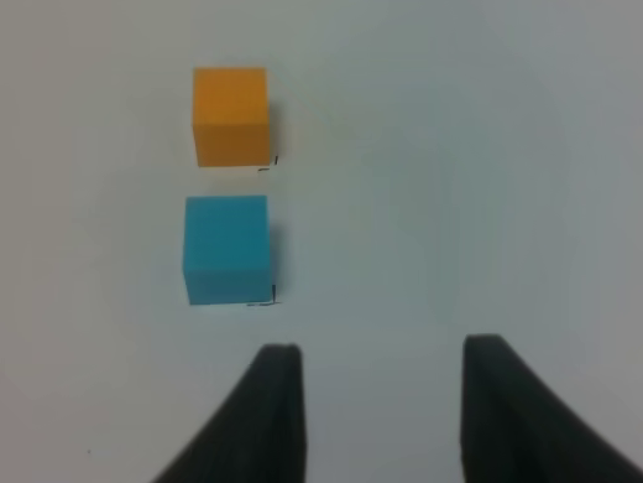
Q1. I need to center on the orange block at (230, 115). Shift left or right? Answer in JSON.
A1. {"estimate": "left"}

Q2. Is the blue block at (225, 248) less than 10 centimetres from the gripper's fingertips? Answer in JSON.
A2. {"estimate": false}

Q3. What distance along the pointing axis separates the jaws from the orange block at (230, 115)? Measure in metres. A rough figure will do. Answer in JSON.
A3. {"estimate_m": 0.28}

